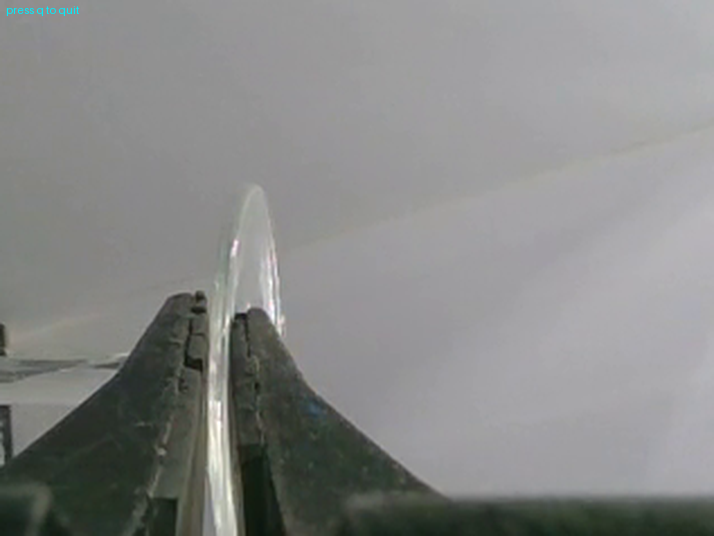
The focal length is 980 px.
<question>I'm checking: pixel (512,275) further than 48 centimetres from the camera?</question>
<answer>yes</answer>
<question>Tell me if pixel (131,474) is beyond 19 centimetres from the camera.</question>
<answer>no</answer>
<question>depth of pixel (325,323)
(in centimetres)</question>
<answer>107.4 centimetres</answer>
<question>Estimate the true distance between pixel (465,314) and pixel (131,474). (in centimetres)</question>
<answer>95.6 centimetres</answer>
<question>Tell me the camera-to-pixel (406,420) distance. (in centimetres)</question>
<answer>100.9 centimetres</answer>
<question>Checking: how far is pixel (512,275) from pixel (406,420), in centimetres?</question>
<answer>18.3 centimetres</answer>
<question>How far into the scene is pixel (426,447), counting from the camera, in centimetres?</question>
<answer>99.2 centimetres</answer>
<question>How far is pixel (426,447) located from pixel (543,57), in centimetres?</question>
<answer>39.3 centimetres</answer>
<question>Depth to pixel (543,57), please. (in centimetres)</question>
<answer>87.1 centimetres</answer>
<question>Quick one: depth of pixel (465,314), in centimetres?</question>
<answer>102.8 centimetres</answer>
